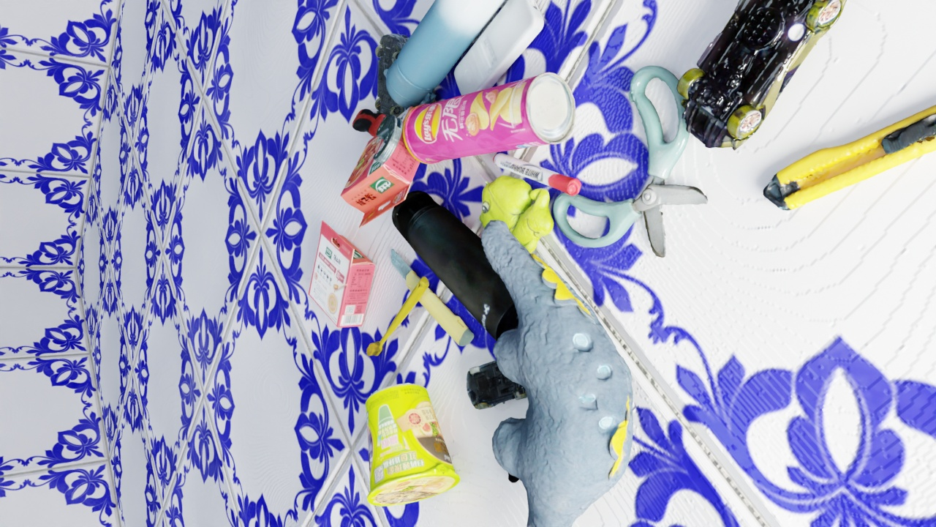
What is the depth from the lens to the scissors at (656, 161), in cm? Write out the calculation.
Edge pixels: (677, 78), (573, 242)
True span across the view ≈ 17.9 cm
Apparent span = √((677 - 573)² + (242 - 78)²) = 194 px
Focal length ≈ 670 px
Distance = focal length × true span / apparent span = 670 × 17.9 / 194 = 61.8 cm
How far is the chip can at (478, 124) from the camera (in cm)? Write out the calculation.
Edge pixels: (405, 146), (575, 102)
True span across the view ≈ 19.0 cm
Apparent span = √((575 - 405)² + (146 - 102)²) = 176 px
Distance = focal length × true span / apparent span = 670 × 19.0 / 176 = 72.3 cm
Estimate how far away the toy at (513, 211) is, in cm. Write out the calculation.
Edge pixels: (482, 189), (553, 228)
True span across the view ≈ 8.6 cm
Apparent span = √((553 - 482)² + (228 - 189)²) = 81 px
Distance = focal length × true span / apparent span = 670 × 8.6 / 81 = 71.1 cm
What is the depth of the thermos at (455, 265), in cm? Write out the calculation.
Edge pixels: (405, 199), (517, 322)
True span across the view ≈ 19.1 cm
Apparent span = √((517 - 405)² + (322 - 199)²) = 166 px
Distance = focal length × true span / apparent span = 670 × 19.1 / 166 = 77.1 cm
